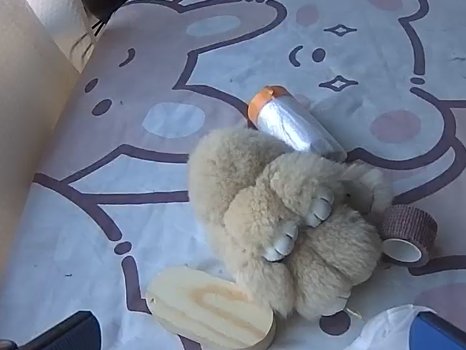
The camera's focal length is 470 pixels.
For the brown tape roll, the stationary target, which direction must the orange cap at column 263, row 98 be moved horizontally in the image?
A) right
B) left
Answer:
A)
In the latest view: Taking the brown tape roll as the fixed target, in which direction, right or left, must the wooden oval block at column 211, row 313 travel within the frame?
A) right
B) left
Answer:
A)
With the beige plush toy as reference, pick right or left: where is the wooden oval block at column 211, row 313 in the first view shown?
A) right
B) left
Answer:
B)
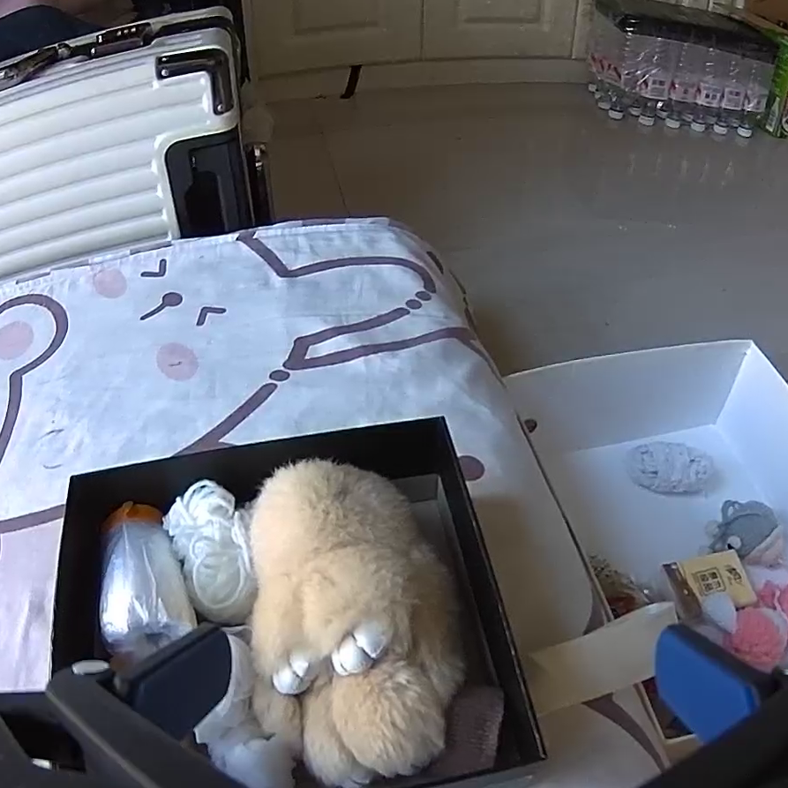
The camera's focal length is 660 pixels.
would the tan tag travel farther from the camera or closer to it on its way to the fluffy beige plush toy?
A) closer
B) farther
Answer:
A)
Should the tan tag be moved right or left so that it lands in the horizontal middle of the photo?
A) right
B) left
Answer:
B)
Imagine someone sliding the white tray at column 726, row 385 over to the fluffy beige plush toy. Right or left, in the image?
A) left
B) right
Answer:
A)
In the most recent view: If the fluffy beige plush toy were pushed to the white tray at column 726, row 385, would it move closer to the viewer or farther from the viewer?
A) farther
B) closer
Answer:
A)
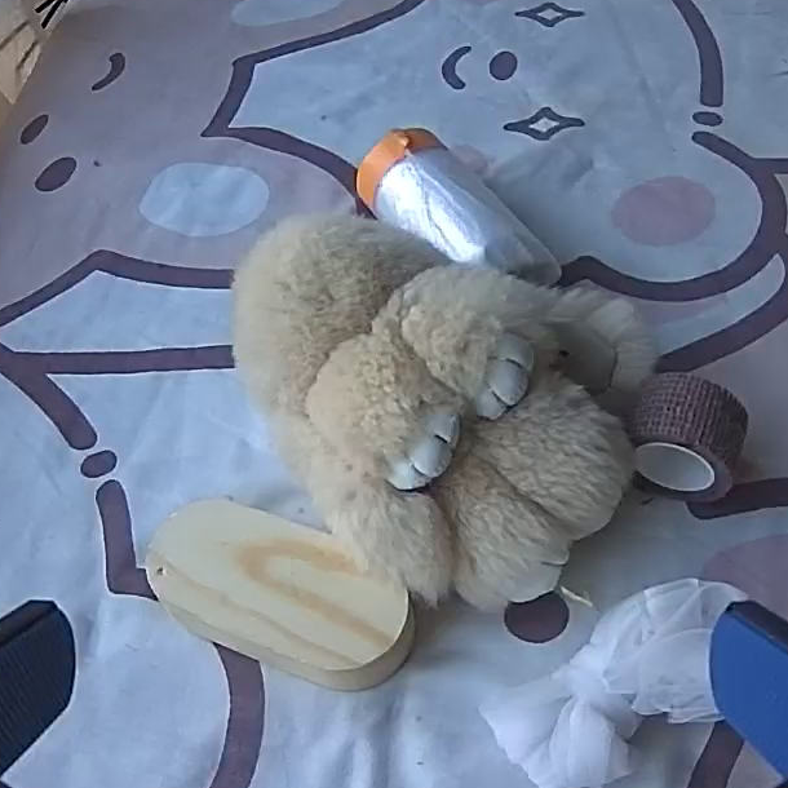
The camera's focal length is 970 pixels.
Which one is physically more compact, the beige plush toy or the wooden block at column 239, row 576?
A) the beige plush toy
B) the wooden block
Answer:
B)
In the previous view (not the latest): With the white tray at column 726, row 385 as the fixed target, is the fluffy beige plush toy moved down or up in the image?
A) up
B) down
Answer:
A)
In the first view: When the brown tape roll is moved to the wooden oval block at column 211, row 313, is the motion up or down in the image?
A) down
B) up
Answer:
A)
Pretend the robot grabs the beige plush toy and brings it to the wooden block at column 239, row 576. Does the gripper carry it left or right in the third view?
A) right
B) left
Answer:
B)
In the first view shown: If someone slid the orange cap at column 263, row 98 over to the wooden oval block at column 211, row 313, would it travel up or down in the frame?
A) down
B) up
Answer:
A)
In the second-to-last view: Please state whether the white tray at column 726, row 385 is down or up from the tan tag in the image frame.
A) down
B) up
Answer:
B)
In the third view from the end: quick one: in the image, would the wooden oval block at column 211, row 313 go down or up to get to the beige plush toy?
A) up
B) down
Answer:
A)
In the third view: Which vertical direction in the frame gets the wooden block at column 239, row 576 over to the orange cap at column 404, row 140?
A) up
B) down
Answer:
A)
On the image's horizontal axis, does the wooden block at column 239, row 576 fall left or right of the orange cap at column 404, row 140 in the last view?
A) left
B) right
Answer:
A)
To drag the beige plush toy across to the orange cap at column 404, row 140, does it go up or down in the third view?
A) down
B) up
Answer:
B)
